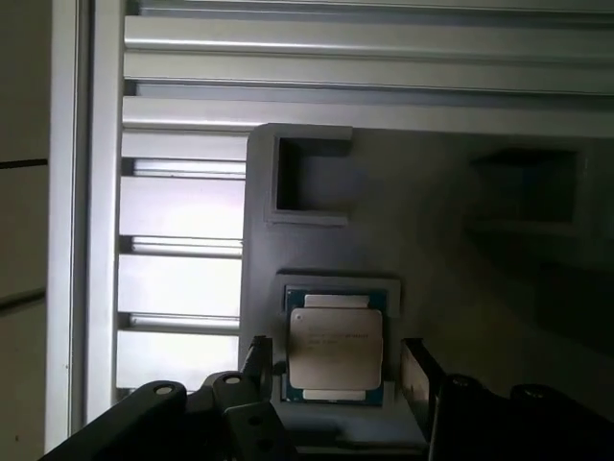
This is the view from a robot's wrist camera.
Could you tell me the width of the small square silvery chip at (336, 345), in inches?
Approximately 1.7 inches.
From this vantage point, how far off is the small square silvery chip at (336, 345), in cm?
Maybe 17.1 centimetres.
